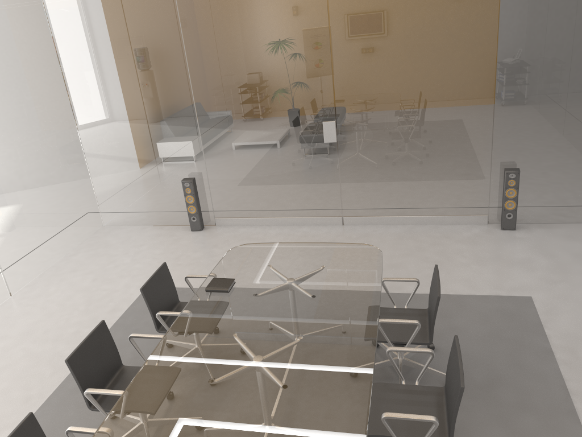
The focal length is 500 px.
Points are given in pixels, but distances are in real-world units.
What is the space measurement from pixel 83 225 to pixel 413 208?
4312mm

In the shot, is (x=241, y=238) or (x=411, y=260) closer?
(x=411, y=260)

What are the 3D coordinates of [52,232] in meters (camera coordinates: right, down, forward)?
(-2.92, 0.17, 6.16)

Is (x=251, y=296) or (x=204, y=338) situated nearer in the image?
(x=204, y=338)

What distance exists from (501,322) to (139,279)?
370cm

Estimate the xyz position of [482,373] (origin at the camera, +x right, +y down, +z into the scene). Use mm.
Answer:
(1400, 1130, 3678)

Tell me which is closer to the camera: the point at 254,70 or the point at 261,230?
the point at 254,70

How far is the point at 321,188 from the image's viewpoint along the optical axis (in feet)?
20.4

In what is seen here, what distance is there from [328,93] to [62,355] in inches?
150

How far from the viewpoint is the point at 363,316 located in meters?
3.25

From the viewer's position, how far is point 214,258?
5880mm

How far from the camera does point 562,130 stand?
5.37m

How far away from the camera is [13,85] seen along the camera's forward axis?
18.4 ft

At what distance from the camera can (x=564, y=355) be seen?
148 inches

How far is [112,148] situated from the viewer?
6628 mm

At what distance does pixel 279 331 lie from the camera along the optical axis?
10.5ft

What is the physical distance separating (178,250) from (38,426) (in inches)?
141

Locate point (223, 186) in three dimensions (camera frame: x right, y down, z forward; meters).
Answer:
(-0.87, -0.41, 6.50)

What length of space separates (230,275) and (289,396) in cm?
145

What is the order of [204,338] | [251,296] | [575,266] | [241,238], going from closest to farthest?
[204,338], [251,296], [575,266], [241,238]

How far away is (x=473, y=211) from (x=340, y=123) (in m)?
1.88

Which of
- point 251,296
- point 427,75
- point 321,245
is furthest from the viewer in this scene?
point 427,75

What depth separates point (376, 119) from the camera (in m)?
5.73
